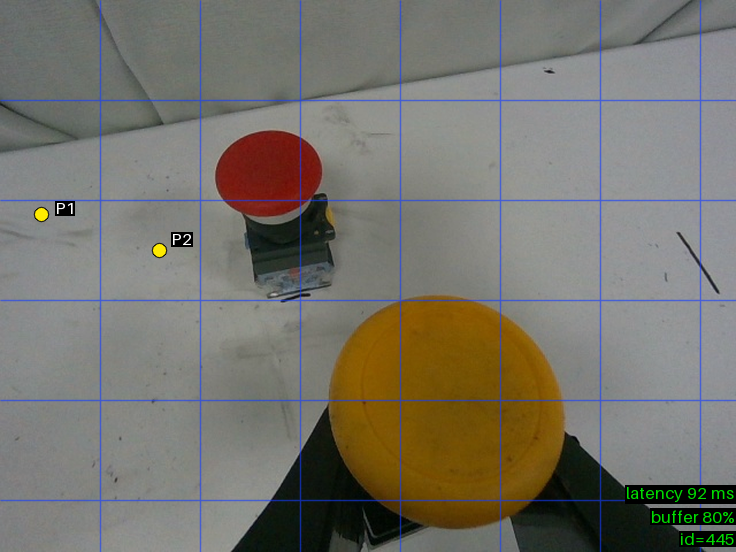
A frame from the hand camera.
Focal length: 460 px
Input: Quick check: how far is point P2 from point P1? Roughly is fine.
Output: Roughly 7 cm.
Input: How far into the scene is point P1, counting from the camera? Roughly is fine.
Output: Depth: 24 cm.
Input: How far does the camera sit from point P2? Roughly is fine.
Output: Approximately 23 cm.
